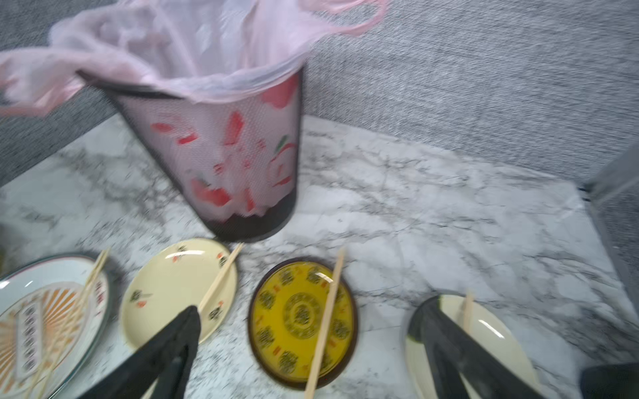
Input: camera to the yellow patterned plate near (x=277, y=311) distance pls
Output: About 32.3 cm.
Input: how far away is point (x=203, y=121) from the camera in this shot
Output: About 20.2 cm.
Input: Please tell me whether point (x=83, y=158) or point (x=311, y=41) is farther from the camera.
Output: Point (x=83, y=158).
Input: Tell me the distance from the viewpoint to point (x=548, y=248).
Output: About 39.8 cm.
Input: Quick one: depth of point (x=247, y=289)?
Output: About 34.6 cm.
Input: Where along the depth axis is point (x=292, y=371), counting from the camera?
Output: About 28.0 cm.
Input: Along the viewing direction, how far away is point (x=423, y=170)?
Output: About 51.6 cm.
